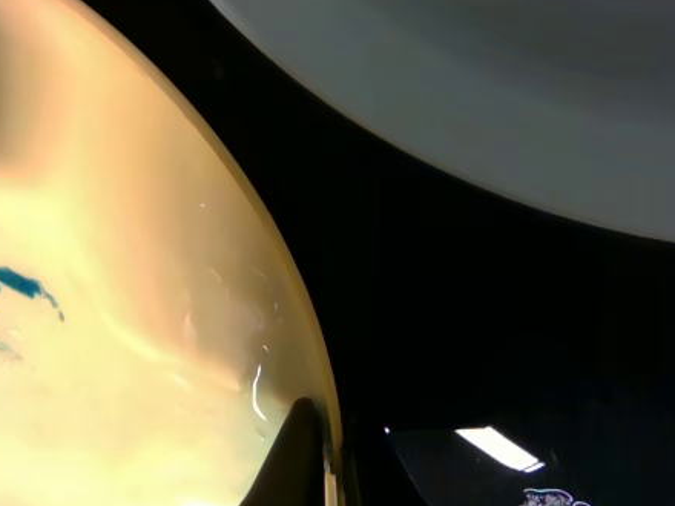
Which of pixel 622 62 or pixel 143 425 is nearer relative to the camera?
pixel 622 62

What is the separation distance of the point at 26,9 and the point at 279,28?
48mm

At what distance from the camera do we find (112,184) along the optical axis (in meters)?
0.089

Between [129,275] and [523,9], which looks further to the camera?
[129,275]

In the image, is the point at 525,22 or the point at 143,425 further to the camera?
the point at 143,425

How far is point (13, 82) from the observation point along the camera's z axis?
0.086 metres

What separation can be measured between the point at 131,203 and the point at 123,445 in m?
0.055

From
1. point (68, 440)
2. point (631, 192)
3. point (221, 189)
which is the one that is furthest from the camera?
point (68, 440)

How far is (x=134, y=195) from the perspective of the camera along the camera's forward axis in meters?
0.089

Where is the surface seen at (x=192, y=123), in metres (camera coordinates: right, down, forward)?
(-0.024, -0.022, 0.083)

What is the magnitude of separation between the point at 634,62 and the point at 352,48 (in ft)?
0.122

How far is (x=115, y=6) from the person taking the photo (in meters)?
0.080

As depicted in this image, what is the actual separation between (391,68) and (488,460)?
0.070m

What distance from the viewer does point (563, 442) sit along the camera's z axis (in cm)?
8.8

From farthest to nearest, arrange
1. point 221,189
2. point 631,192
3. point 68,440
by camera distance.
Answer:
point 68,440
point 221,189
point 631,192

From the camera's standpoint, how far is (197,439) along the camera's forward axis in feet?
0.332

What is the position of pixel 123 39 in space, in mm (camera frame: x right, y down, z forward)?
(-36, -36, 81)

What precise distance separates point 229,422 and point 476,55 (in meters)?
0.079

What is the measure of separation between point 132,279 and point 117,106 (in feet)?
0.105

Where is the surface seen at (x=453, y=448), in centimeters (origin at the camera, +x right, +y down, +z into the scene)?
(2.1, 3.6, 9.2)

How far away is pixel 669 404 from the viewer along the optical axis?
0.277ft

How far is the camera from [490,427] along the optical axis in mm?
90

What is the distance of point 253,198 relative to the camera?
0.277 ft
